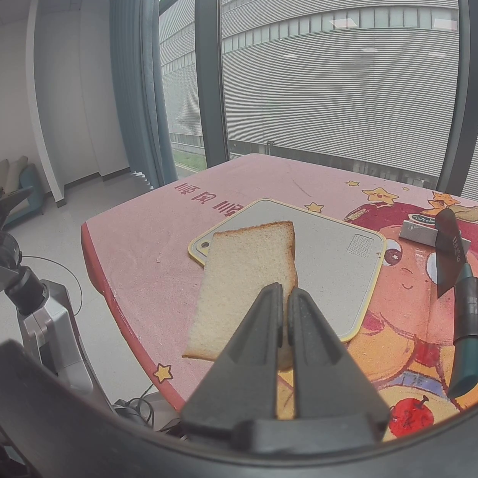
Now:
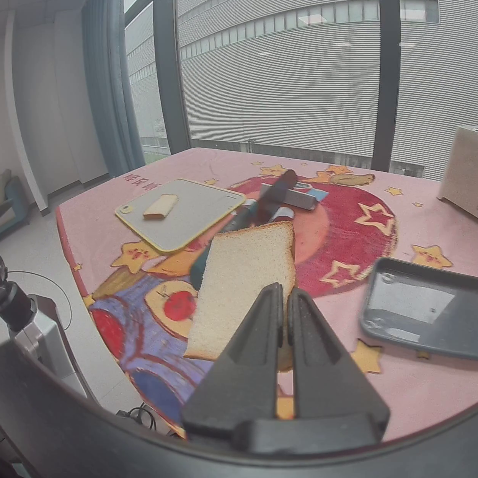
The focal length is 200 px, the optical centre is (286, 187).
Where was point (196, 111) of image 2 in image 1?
[237, 109]
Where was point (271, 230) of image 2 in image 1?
moved
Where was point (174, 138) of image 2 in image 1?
[211, 138]
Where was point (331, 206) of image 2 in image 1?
[475, 249]
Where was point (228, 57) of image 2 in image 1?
[283, 53]
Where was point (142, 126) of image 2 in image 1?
[170, 122]
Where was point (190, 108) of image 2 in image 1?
[230, 105]
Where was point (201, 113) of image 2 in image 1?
[243, 112]
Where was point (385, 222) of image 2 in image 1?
out of view
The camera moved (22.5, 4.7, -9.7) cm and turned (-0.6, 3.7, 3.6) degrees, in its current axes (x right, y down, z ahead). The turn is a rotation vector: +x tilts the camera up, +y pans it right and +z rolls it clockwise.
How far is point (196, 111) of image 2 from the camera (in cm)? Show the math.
In image 1: (237, 109)
Lens distortion: too large to triangulate
Estimated depth ≈ 137.3 cm
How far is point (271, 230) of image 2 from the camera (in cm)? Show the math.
In image 1: it moved, so can't triangulate
Estimated depth ≈ 11.8 cm
